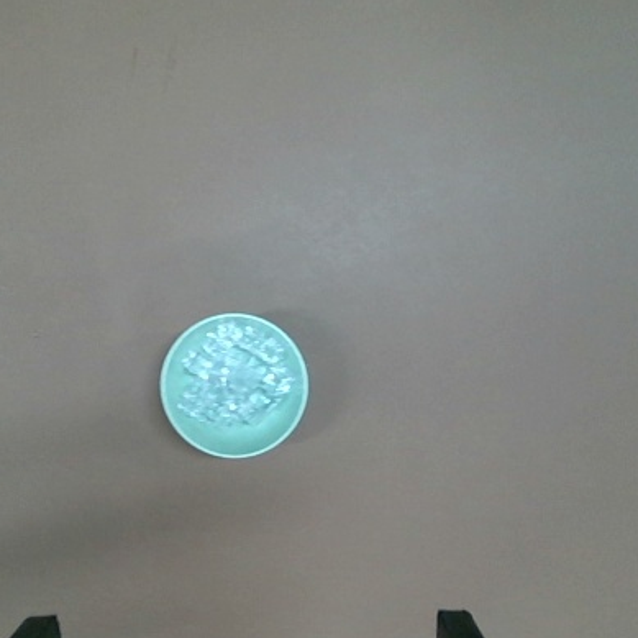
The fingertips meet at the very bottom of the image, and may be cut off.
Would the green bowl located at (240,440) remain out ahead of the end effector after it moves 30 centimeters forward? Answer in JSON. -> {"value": true}
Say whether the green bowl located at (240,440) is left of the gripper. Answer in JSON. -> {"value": true}
